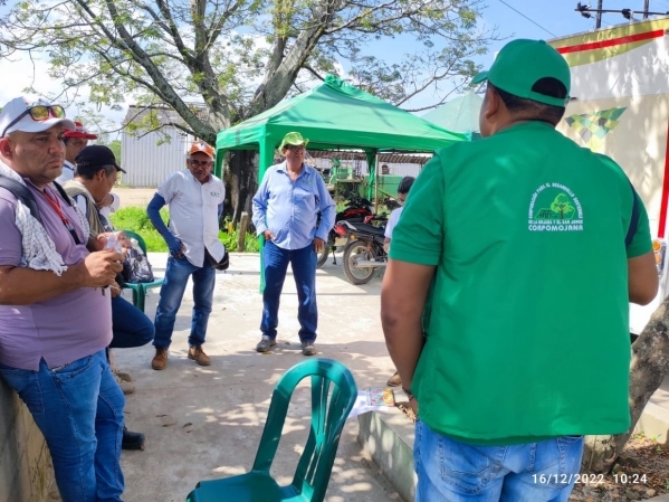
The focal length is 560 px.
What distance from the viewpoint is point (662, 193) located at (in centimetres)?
452

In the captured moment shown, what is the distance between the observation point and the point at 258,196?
5.52 m

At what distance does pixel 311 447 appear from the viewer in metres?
2.54

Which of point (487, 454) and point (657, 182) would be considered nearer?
point (487, 454)

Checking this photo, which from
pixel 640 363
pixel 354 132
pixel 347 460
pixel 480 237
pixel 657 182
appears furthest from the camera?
pixel 354 132

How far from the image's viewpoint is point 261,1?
11.8 m

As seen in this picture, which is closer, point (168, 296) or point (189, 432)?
point (189, 432)

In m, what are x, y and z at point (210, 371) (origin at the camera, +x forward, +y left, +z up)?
(4.81, 1.06, -1.03)

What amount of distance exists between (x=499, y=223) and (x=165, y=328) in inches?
156

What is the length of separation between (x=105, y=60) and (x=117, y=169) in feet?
33.1

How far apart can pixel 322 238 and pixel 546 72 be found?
3.97 m

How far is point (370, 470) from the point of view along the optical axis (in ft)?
10.9

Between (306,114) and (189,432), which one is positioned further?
(306,114)

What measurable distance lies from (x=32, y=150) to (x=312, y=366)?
1.43 metres

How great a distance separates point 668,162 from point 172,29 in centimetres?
1076

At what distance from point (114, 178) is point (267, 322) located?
2.34m

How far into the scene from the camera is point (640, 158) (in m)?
4.67

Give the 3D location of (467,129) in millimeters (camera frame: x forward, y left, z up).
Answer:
(11175, -2642, 2419)

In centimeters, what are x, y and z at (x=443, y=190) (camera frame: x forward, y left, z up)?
(137, -27, 15)

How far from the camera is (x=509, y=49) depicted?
1489mm

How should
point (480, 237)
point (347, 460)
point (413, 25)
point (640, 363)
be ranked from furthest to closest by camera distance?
point (413, 25) → point (347, 460) → point (640, 363) → point (480, 237)

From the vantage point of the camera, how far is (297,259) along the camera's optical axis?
5.27 m

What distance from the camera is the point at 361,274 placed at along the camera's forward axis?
8.57 meters
